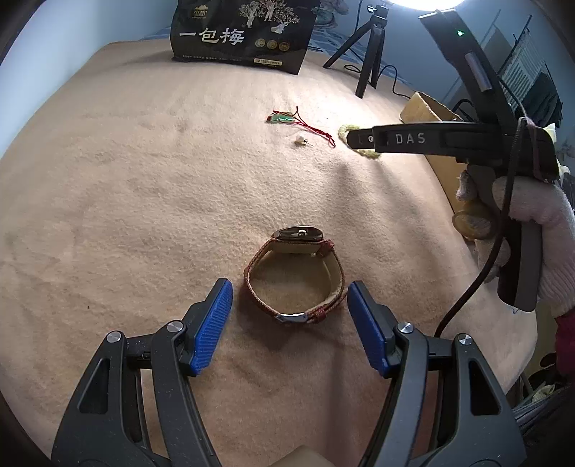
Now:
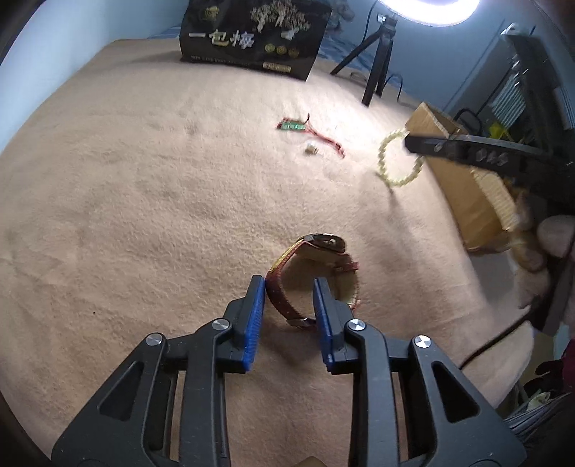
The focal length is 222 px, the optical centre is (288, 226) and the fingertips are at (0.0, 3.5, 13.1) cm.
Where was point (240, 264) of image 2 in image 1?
[227, 256]
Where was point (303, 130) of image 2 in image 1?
[292, 122]
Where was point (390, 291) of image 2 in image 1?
[382, 282]
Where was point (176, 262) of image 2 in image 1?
[165, 255]
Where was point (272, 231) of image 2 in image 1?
[259, 223]
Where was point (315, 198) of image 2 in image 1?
[303, 189]
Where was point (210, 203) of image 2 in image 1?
[198, 197]
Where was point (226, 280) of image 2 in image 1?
[212, 272]
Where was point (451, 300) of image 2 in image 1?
[449, 291]
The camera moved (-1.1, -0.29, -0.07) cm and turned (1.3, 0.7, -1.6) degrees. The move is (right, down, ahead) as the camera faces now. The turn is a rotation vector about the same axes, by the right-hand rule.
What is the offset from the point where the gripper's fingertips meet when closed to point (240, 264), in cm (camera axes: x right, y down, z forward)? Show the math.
In image 1: (227, 256)
Lens distortion: too large to triangulate
Depth: about 13.5 cm
Right of the camera = (x - centre x) * depth / focal length = (240 - 288) * 13.5 / 222 = -2.9 cm
Down from the camera = (y - centre y) * depth / focal length = (264 - 226) * 13.5 / 222 = 2.3 cm
Offset = (right, down, depth) - fingertips = (-2.9, 2.3, 13.5) - (0.0, 3.5, 13.1) = (-2.9, -1.2, 0.4) cm
Is that point where the fingertips would close? maybe
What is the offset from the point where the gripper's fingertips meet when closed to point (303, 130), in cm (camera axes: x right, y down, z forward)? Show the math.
In image 1: (292, 122)
Lens distortion: small
Without the rotation = (292, 122) rotated by (-1.3, -0.7, 1.6) degrees = (292, 128)
Disparity in x = 292 - 303 = -11 px
Pixels from centre = 292 - 288 = 4 px
Depth = (focal length * move right - pixels from centre * move ahead) / disparity = (222 * (-1.1) - 4 * (-0.07)) / (-11) = (-244.2 - (-0.28)) / (-11) = -243.92 / (-11) = 22.2 cm
Right of the camera: about 1.6 cm
Down from the camera: about -10.4 cm
Offset = (right, down, depth) - fingertips = (1.6, -10.4, 22.2) - (0.0, 3.5, 13.1) = (1.6, -13.9, 9.1) cm
Is that point where the fingertips would close? no
